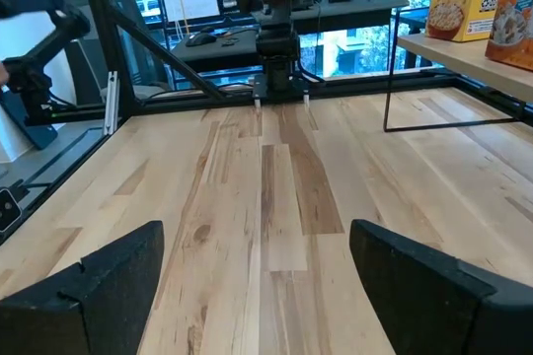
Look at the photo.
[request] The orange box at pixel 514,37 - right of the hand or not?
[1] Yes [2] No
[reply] 1
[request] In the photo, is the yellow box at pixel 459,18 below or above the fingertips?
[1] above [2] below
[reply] 1
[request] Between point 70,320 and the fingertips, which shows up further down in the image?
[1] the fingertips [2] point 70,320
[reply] 2
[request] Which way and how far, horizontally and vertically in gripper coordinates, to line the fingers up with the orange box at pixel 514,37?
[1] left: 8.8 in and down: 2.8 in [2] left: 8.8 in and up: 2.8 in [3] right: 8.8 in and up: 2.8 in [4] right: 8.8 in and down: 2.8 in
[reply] 3
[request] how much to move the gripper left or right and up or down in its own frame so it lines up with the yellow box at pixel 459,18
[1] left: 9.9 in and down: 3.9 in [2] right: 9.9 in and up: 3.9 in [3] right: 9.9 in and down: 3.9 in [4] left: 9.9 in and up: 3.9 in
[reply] 2
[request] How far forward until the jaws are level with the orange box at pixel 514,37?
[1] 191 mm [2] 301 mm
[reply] 1
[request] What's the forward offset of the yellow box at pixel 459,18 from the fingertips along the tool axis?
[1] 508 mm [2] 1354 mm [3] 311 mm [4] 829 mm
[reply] 3
